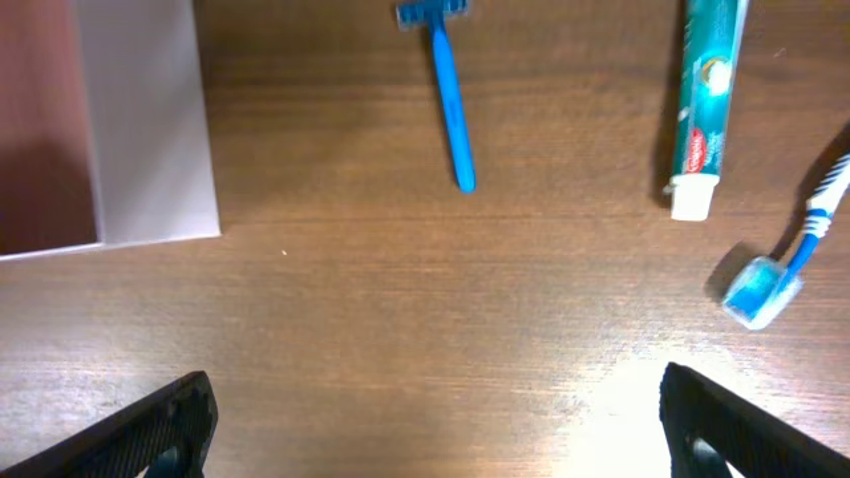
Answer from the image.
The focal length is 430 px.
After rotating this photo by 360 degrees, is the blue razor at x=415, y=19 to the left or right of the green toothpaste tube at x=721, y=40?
left
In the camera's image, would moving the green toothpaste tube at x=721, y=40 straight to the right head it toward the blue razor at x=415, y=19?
no
